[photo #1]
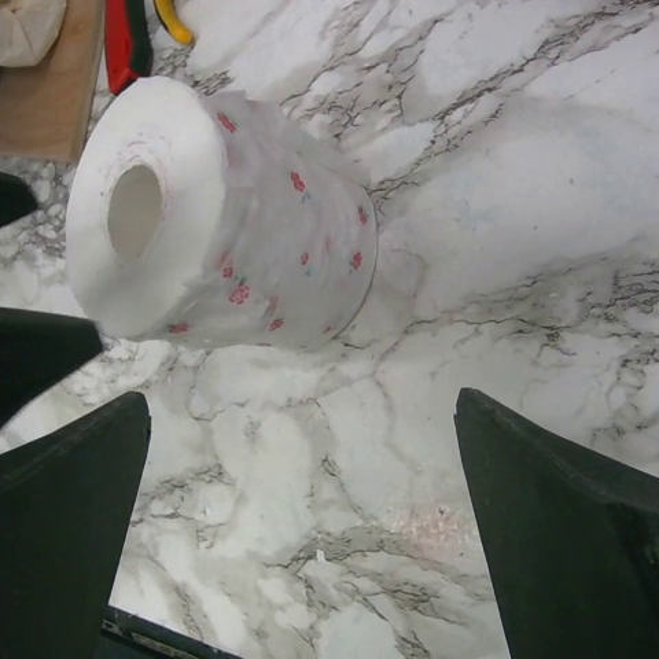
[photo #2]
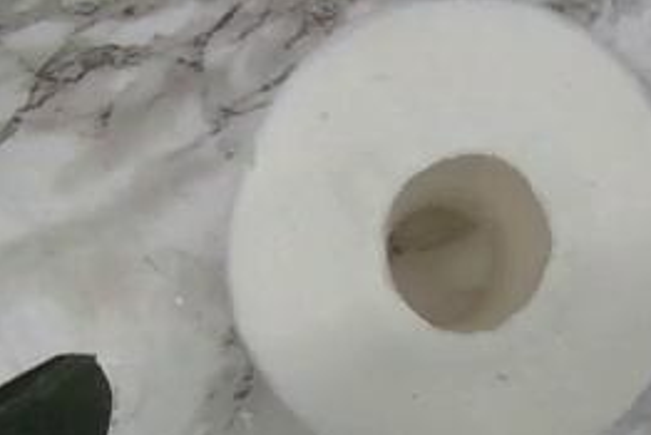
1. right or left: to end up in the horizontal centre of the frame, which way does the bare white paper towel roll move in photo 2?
Left
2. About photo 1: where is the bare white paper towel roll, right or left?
Left
